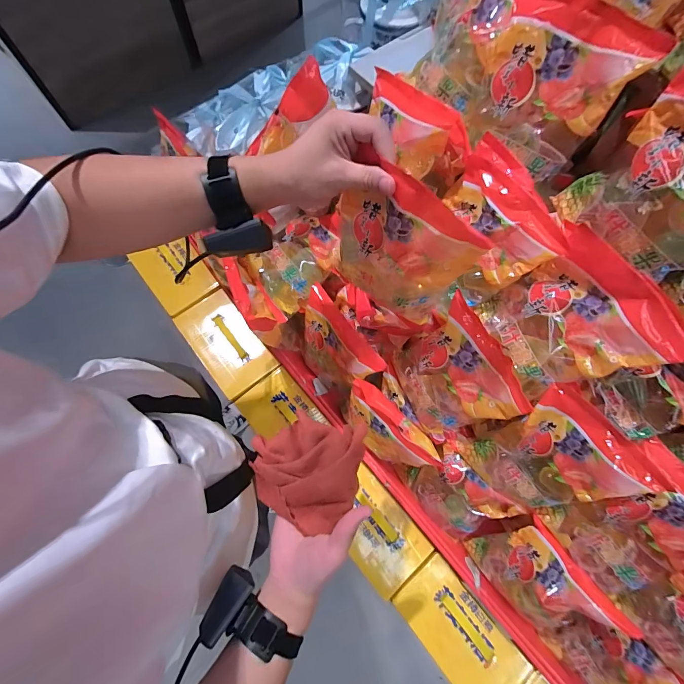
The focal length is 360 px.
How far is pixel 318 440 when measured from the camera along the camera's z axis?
1.378ft

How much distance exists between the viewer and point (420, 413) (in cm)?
54.8

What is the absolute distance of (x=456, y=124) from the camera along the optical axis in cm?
42.6

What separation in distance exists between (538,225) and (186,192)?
39.3cm

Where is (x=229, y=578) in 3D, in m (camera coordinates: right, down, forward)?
(-0.124, 0.261, 0.391)

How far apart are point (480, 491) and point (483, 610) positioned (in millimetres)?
229

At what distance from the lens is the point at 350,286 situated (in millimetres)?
618

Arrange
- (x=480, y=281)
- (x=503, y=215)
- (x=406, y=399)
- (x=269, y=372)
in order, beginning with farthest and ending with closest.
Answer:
(x=269, y=372) > (x=406, y=399) > (x=480, y=281) > (x=503, y=215)

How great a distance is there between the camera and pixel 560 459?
46.2 centimetres

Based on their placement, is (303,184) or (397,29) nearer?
(303,184)

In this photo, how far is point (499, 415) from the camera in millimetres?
459

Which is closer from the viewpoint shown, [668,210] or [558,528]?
[668,210]

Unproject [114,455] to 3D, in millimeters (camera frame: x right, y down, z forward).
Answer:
(-214, 106, 334)

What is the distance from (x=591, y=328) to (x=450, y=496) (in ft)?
1.079

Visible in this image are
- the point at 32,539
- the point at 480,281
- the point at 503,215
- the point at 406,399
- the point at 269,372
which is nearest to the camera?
the point at 32,539

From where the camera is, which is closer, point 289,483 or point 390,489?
point 289,483

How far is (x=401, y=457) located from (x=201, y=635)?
12.25 inches

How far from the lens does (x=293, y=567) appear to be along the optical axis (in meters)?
0.390

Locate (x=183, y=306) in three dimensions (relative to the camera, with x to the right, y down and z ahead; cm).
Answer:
(-33.6, -7.4, 75.1)

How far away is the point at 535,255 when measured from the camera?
16.45 inches

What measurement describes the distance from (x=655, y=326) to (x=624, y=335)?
0.091 ft

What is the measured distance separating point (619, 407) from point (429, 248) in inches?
13.32

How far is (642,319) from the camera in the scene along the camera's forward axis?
0.378 m
